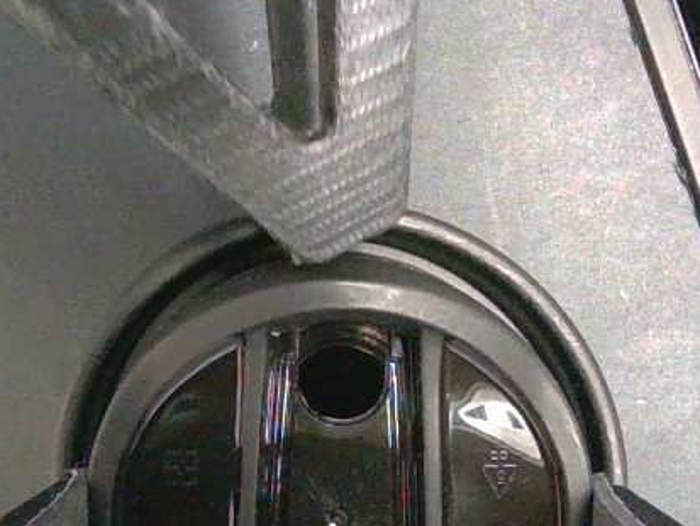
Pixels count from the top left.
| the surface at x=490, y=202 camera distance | 0.192 m. |
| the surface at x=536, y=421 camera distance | 0.087 m. |
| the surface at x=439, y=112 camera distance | 0.192 m. |
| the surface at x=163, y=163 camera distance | 0.200 m. |
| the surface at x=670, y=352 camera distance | 0.188 m. |
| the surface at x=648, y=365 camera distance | 0.189 m. |
